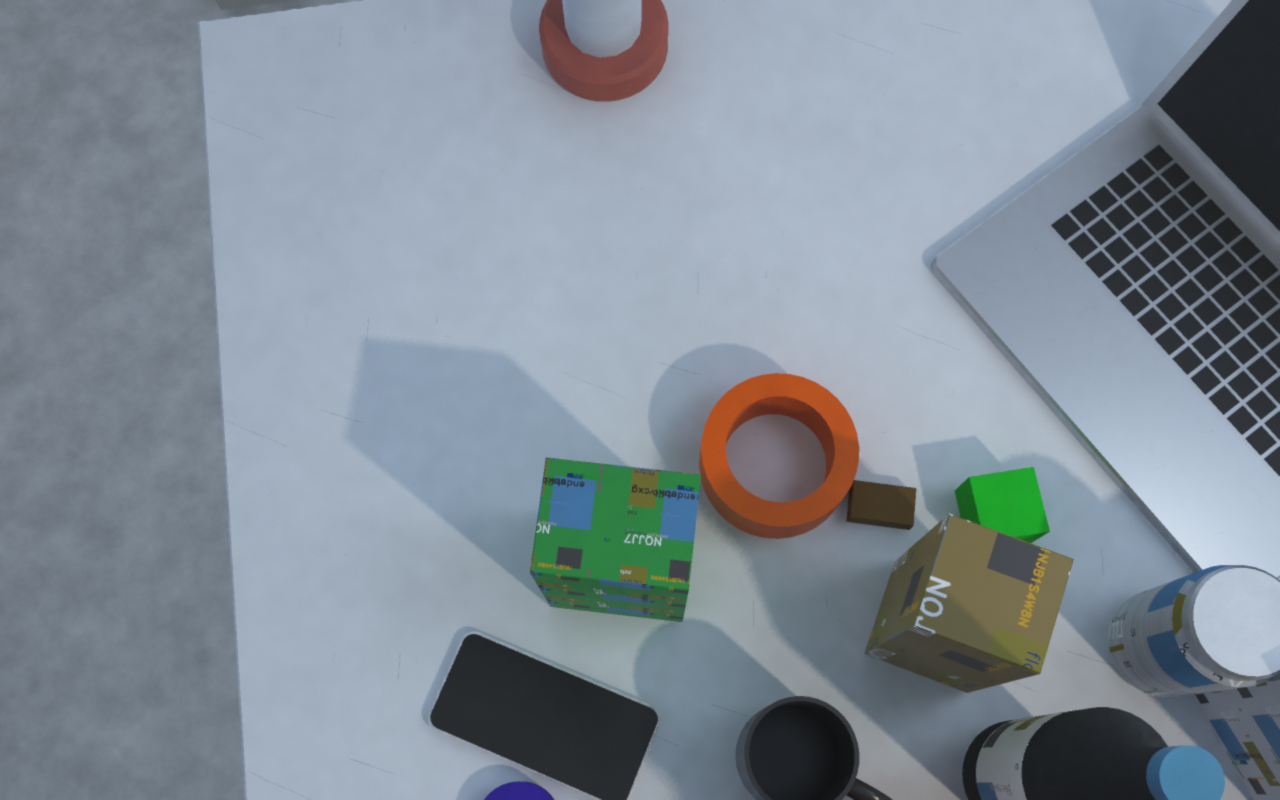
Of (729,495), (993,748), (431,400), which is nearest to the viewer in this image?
(993,748)

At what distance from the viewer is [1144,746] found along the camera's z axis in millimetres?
663

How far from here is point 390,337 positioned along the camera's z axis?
988 millimetres

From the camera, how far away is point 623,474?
787mm

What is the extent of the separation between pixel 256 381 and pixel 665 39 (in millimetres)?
408

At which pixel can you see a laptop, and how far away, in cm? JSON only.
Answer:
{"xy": [1159, 294], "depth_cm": 97.8}

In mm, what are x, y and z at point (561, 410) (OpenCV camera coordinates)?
(-58, 8, 971)

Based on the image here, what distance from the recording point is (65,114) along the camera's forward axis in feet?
6.784

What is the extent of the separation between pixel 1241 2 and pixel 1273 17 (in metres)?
0.025

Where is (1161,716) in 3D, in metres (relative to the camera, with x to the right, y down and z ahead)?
(0.361, 0.219, 0.907)

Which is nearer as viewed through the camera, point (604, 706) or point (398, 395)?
point (604, 706)

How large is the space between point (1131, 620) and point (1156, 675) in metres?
0.039

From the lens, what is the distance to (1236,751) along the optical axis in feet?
2.889

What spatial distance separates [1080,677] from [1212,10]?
1.803 feet

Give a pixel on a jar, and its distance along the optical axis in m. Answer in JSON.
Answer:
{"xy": [1200, 633], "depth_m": 0.782}

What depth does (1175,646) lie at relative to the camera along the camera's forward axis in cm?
80.4

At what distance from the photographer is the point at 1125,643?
88.3 centimetres

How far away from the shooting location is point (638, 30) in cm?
101.0

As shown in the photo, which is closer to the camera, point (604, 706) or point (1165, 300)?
point (604, 706)
